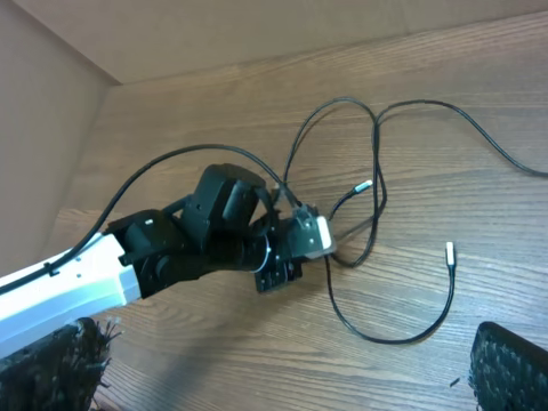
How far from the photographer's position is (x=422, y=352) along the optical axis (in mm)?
454

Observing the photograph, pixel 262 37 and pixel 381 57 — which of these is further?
pixel 262 37

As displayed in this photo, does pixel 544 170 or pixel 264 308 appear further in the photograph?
pixel 264 308

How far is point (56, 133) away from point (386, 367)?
3.262 feet

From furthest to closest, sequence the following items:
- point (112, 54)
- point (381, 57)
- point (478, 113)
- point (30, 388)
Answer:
point (112, 54)
point (381, 57)
point (478, 113)
point (30, 388)

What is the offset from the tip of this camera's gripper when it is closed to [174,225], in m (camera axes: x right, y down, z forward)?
(-0.113, -0.012, 0.316)

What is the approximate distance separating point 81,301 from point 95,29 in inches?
30.16

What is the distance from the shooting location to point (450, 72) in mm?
562

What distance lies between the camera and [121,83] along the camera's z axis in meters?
1.09

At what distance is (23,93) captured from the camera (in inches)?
37.08

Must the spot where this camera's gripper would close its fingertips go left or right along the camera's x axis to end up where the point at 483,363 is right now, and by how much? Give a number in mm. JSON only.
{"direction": "right", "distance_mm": 47}

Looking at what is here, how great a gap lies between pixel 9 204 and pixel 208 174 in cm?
77.7

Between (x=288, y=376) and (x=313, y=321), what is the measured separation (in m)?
0.09

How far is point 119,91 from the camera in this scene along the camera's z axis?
3.541ft

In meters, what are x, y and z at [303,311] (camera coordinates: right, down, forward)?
(0.045, 0.159, 0.557)

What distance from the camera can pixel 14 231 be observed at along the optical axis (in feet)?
3.10

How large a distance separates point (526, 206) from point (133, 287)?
1.538ft

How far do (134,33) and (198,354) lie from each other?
0.70 m

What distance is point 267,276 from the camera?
0.50 meters

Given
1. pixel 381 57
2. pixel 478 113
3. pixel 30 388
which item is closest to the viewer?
pixel 30 388

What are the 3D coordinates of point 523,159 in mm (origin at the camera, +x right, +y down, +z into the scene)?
(329, -61, 467)

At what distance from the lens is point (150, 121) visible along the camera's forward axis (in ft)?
3.10

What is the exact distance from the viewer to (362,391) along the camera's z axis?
0.48 m

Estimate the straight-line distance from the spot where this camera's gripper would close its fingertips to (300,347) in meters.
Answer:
0.48

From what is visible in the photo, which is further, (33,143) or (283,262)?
(33,143)

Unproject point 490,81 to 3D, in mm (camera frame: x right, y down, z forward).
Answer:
(319, -182, 524)

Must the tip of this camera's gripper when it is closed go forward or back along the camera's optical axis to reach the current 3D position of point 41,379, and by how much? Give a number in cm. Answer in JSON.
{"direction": "back", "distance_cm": 2.3}
